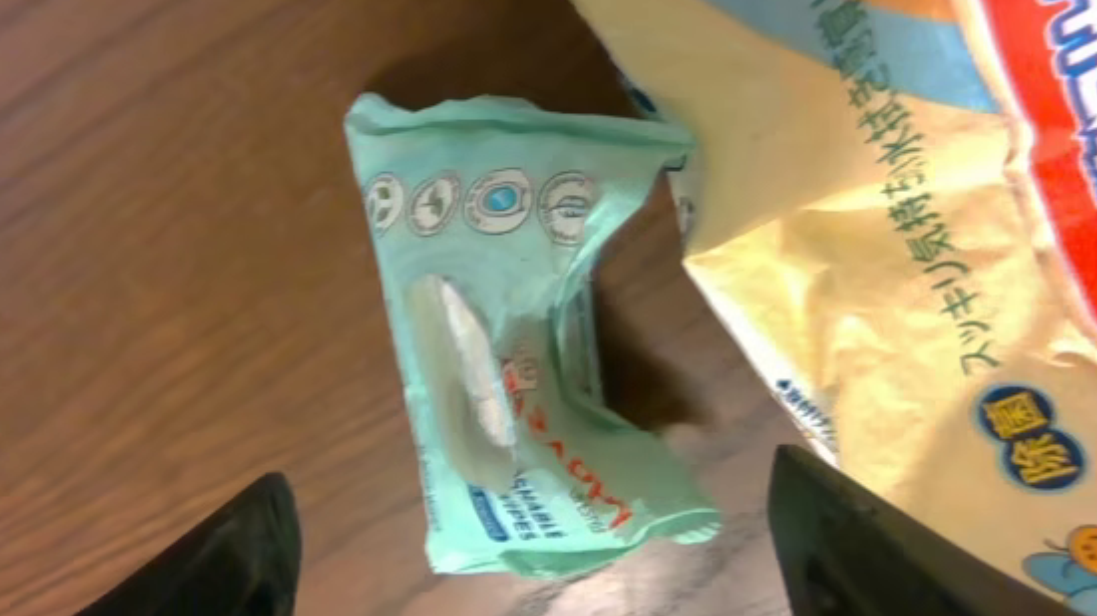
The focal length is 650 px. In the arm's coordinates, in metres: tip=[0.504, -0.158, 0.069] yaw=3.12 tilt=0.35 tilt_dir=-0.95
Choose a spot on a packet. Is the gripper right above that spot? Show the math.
Packet: pixel (970, 329)
Spot straight below the gripper: (559, 411)
Gap right in the image ≈ 0.071 m
Gap up in the image ≈ 0.025 m
Image right, in the arm's axes = (cos(yaw), sin(yaw)) = (cos(3.12), sin(3.12)) = (-1.000, 0.022)
Image up, in the arm's axes = (-sin(yaw), cos(yaw)) = (-0.022, -1.000)
Move = gap right × image right + gap up × image up = 0.071 × (-1.000, 0.022) + 0.025 × (-0.022, -1.000) = (-0.072, -0.023) m
Goal = tip + move = (0.504, -0.158) + (-0.072, -0.023) = (0.432, -0.181) m
Distance to move = √((-0.072)² + (-0.023)²) = 0.076 m
Lined up (within 0.02 m)? 0.076 ≥ 0.02, so no
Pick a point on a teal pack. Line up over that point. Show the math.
Teal pack: pixel (505, 182)
Spot straight below the gripper: (559, 411)
Gap right in the image ≈ -0.009 m
Gap up in the image ≈ 0.049 m
Image right, in the arm's axes = (cos(yaw), sin(yaw)) = (cos(3.12), sin(3.12)) = (-1.000, 0.022)
Image up, in the arm's axes = (-sin(yaw), cos(yaw)) = (-0.022, -1.000)
Move = gap right × image right + gap up × image up = -0.009 × (-1.000, 0.022) + 0.049 × (-0.022, -1.000) = (0.008, -0.049) m
Goal = tip + move = (0.504, -0.158) + (0.008, -0.049) = (0.512, -0.207) m
Distance to move = √(0.008² + (-0.049)²) = 0.050 m
Lined up before moving (within 0.02 m)? 0.050 ≥ 0.02, so no
